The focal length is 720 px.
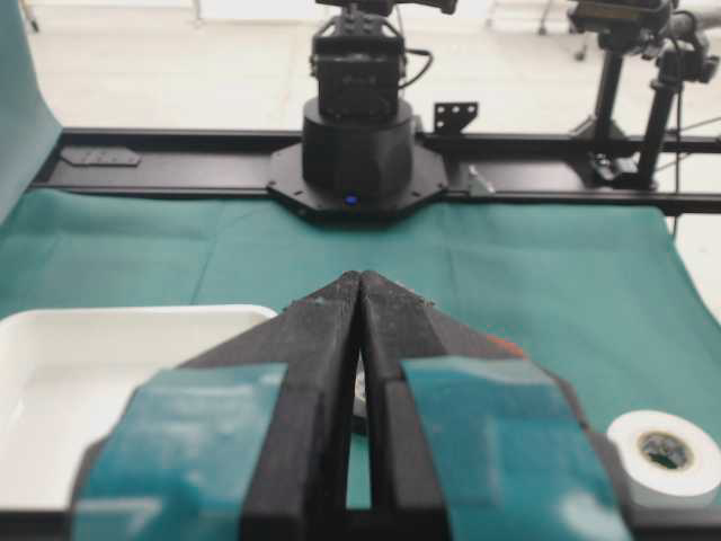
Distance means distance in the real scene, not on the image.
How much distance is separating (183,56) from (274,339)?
4.406m

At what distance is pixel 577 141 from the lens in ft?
3.158

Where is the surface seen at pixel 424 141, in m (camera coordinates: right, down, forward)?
(0.098, -0.165, 0.955)

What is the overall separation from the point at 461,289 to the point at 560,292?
97 millimetres

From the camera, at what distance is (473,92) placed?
3.606m

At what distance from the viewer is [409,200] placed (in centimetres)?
80.9

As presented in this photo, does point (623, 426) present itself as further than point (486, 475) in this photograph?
Yes

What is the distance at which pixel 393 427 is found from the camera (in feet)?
0.295

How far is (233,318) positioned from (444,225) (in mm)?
328

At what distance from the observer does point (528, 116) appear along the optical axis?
333.6 centimetres

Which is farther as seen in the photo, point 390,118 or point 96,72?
point 96,72

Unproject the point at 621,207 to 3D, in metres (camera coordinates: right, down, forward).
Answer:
(0.327, -0.070, 0.866)

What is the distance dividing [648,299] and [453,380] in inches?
25.87

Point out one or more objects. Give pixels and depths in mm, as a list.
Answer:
- black rail (170, 169): 912 mm

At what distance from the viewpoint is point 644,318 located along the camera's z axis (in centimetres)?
66.7

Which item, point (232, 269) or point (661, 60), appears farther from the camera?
point (661, 60)

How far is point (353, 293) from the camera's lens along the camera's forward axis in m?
0.149

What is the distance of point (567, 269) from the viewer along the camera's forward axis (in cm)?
73.9
